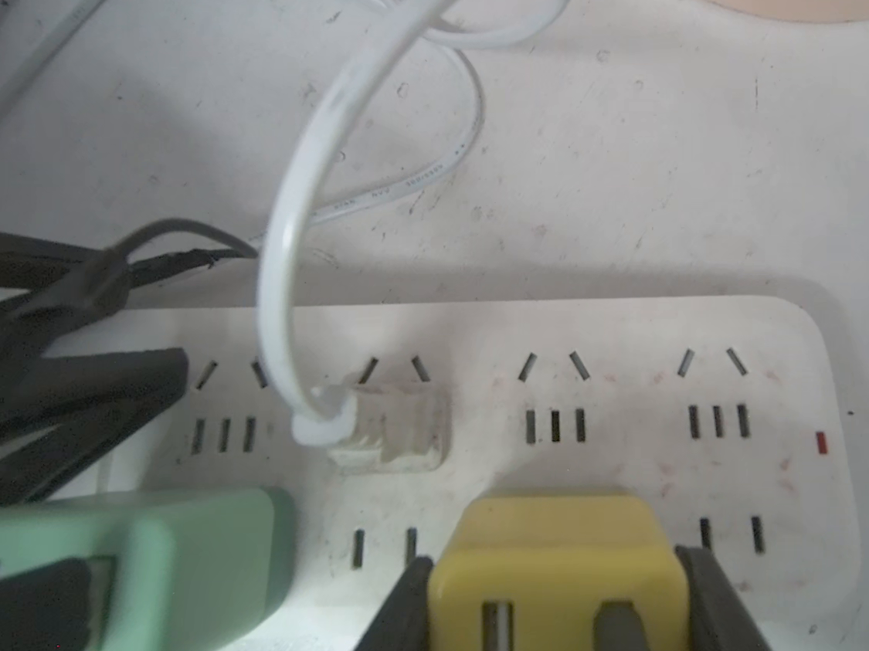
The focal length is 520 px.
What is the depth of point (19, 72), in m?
0.180
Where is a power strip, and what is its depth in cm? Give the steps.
Location: (673, 401)
Edges: (100, 473), (844, 456)
Apparent size = sqrt((844 - 100)**2 + (473 - 456)**2) = 744 px
Actual size ~ 19.4 cm
Depth = focal length * actual size / apparent size = 520 * 19.4 / 744 = 13.6 cm
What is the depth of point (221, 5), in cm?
18.4
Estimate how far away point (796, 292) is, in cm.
17.0
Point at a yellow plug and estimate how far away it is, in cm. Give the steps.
Location: (539, 558)
Edges: (428, 606), (688, 606)
Apparent size = 688 - 428 = 260 px
Actual size ~ 4.0 cm
Depth = focal length * actual size / apparent size = 520 * 4.0 / 260 = 8.0 cm
